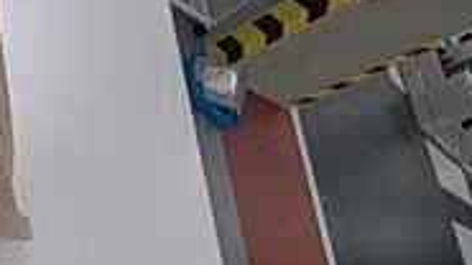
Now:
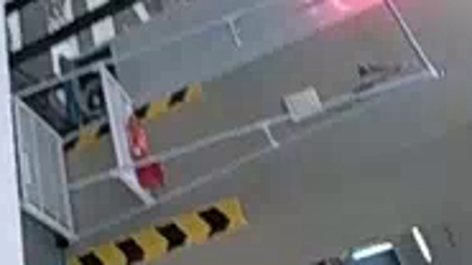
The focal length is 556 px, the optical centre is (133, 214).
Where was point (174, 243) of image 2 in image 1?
[316, 13]
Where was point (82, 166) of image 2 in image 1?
out of view
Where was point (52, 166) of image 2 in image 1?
out of view
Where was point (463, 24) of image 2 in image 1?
out of view
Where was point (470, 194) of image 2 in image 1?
out of view
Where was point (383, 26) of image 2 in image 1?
out of view
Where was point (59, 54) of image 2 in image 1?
out of view
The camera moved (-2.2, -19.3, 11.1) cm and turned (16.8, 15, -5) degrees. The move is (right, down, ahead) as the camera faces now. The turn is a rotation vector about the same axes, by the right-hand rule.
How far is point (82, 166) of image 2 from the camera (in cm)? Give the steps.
Same point in image 1: out of view, so can't triangulate
Depth ≈ 259.8 cm
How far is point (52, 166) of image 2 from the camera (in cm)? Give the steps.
Same point in image 1: out of view, so can't triangulate
Depth ≈ 247.8 cm
